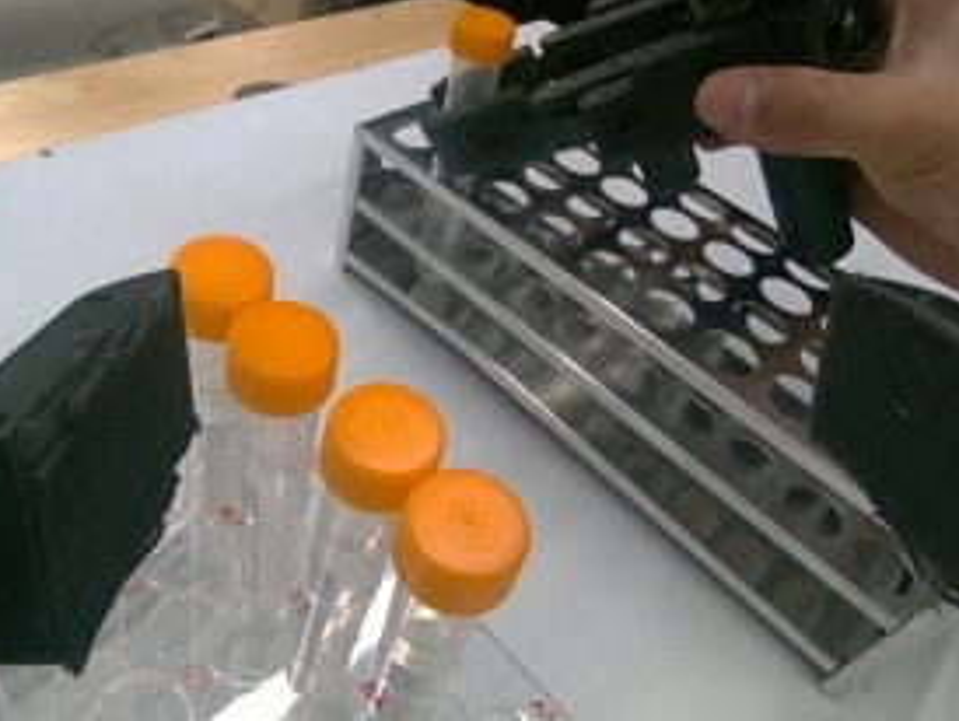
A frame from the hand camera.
(1) What's the as-the-crow-flies distance from the orange cap at (463,540) to the metal rack at (621,295)?
Solution: 6 inches
(2) Which is the more distant of the orange cap at (463,540) and the metal rack at (621,295)?
Solution: The metal rack
(3) Does the width of the orange cap at (463,540) exceed 1.4 inches? Return a boolean.
Solution: False
